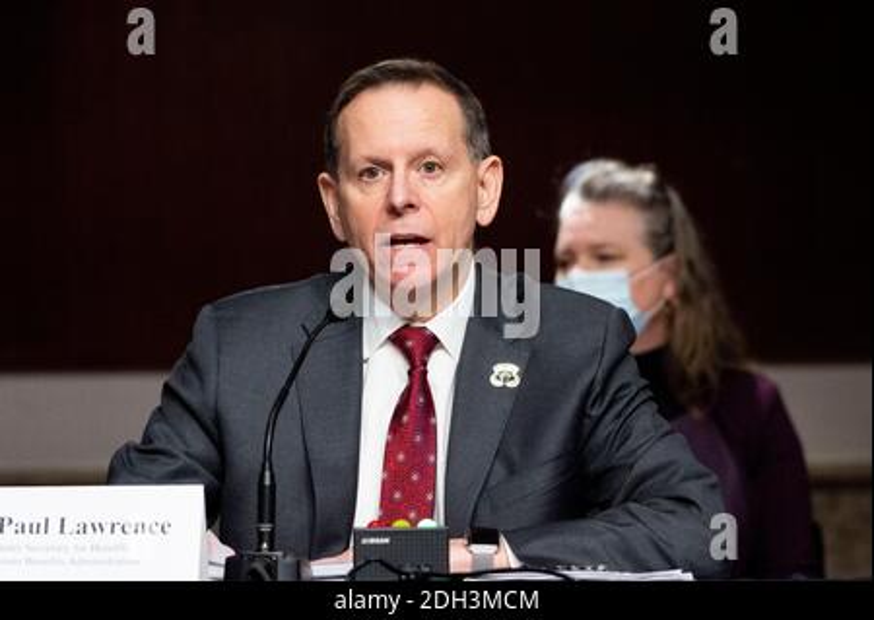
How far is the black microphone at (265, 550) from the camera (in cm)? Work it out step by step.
Edges: (328, 309), (288, 580)
Physical span across the line of sight ~ 22.2 cm
Apparent span = sqrt((328 - 288)**2 + (580 - 309)**2) = 274 px
Focal length ~ 3470 px
Distance from the camera = focal length * physical span / apparent span = 3470 * 22.2 / 274 = 281.1 cm
